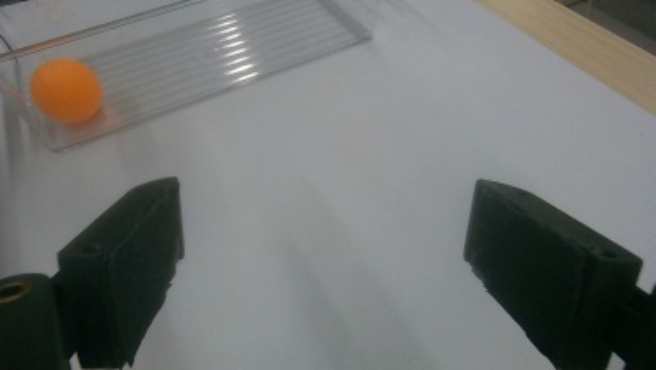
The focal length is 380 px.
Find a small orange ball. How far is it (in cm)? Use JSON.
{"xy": [66, 90], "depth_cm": 22.5}
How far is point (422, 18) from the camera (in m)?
0.318
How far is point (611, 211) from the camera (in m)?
0.209
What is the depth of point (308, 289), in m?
0.189
